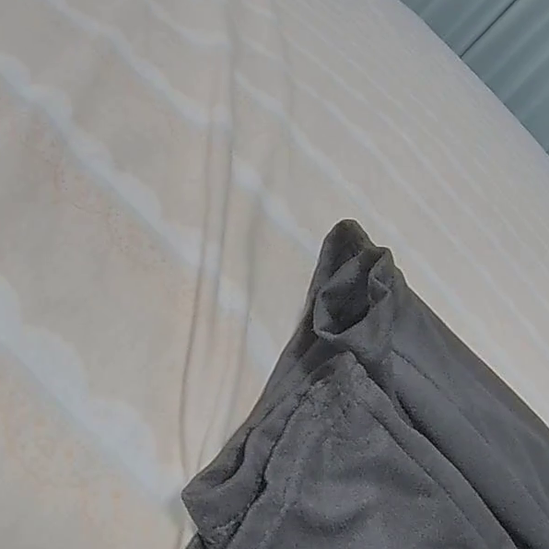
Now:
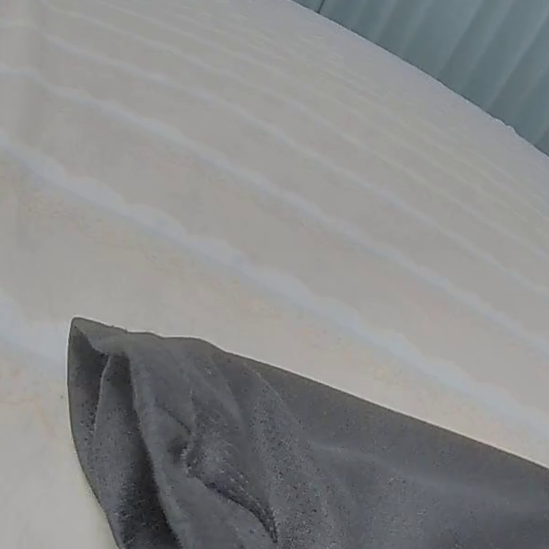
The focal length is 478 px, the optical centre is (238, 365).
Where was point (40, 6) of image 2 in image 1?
[272, 0]
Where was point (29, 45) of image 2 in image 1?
[273, 35]
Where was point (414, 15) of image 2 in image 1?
[545, 88]
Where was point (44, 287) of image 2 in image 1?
[304, 210]
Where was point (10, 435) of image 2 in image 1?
[294, 279]
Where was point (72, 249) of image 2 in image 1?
[318, 195]
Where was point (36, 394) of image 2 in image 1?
[305, 265]
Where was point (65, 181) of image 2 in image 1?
[311, 152]
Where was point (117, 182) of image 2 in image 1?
[338, 164]
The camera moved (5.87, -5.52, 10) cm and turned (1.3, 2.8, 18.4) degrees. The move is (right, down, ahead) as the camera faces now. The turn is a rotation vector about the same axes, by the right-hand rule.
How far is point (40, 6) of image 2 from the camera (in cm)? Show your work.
In image 1: (272, 0)
Lens distortion: too large to triangulate
Estimated depth ≈ 31.7 cm
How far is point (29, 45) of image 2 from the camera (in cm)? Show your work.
In image 1: (273, 35)
Lens distortion: too large to triangulate
Estimated depth ≈ 25.5 cm
